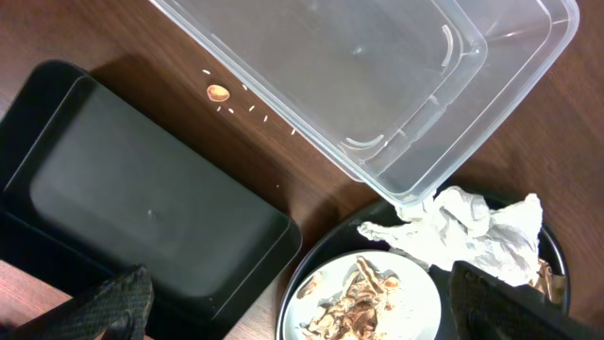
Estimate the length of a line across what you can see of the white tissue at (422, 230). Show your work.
Physical size ≈ 20.4 cm
Edge pixels: (360, 225), (537, 241)
Apparent size = √((537 - 360)² + (241 - 225)²) = 178 px
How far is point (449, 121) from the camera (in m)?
0.283
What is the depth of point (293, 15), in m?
0.284
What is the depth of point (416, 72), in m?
0.308
